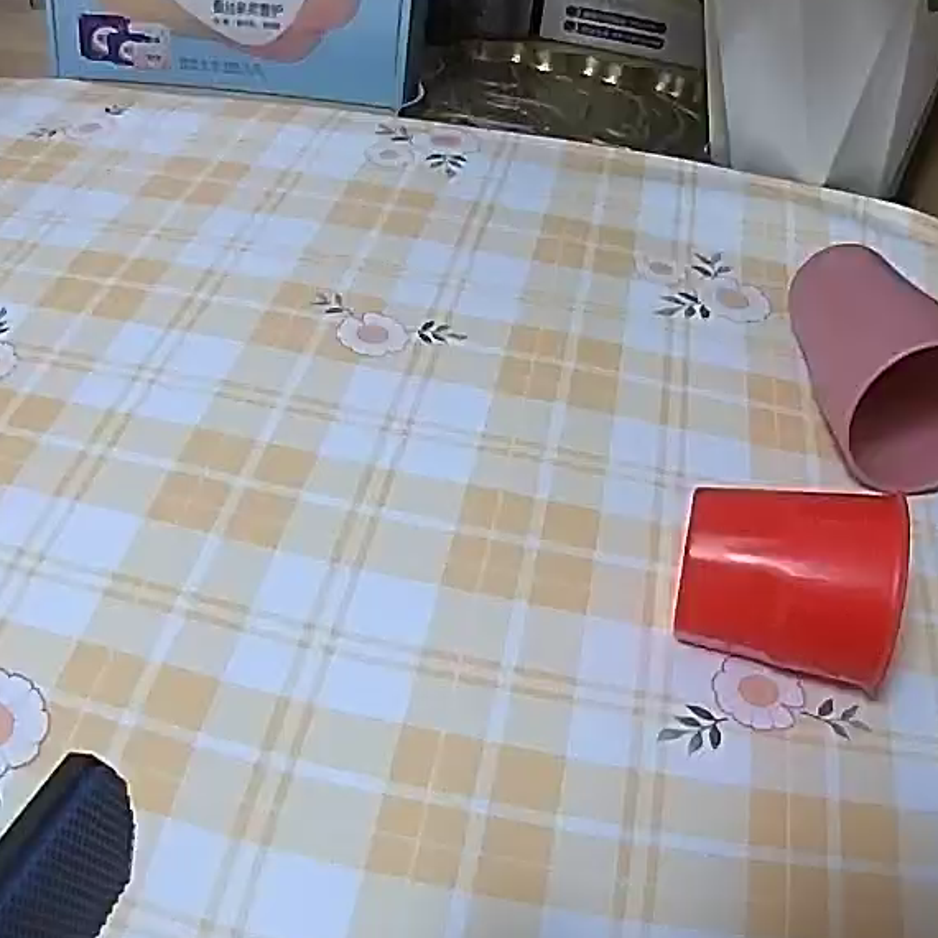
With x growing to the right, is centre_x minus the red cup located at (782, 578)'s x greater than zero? no
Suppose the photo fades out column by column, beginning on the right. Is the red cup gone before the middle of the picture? yes
